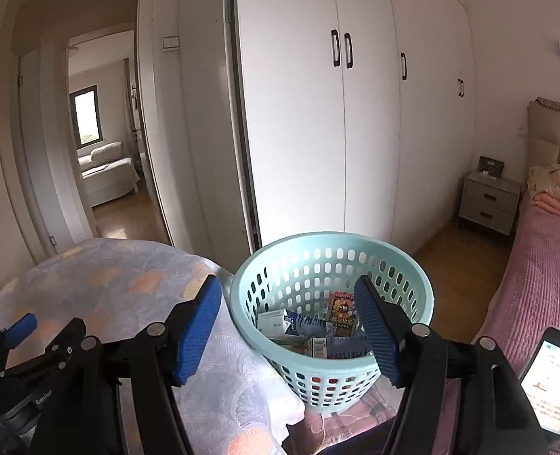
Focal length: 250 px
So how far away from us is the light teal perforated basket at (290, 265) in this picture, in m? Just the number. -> 0.426
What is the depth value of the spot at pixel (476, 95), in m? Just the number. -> 1.337
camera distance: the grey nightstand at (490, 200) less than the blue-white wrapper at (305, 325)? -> no
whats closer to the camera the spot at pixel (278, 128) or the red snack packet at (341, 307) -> red snack packet at (341, 307)
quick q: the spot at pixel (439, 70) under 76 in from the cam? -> yes
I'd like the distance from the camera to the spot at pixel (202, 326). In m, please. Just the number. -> 0.096
